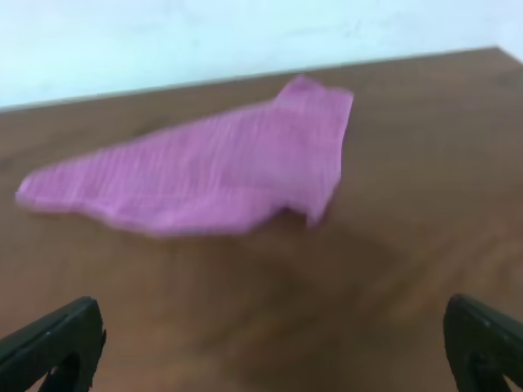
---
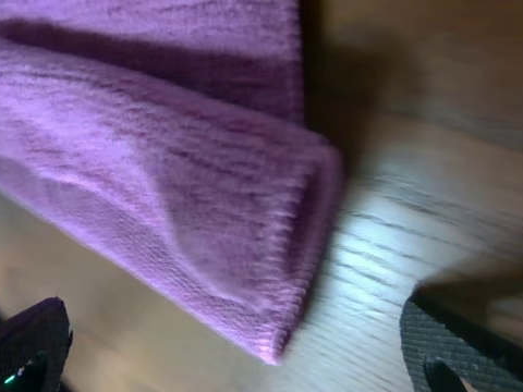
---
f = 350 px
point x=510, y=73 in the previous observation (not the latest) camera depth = 49.1 cm
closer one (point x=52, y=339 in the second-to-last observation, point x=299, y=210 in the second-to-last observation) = Point x=52, y=339 in the second-to-last observation
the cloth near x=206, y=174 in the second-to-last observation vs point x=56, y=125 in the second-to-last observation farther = Point x=56, y=125 in the second-to-last observation
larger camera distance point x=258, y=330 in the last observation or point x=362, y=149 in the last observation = Point x=258, y=330 in the last observation
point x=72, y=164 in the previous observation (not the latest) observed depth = 34.3 cm
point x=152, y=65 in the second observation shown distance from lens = 10.7 cm
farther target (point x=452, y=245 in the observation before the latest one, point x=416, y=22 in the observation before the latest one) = Point x=416, y=22 in the observation before the latest one
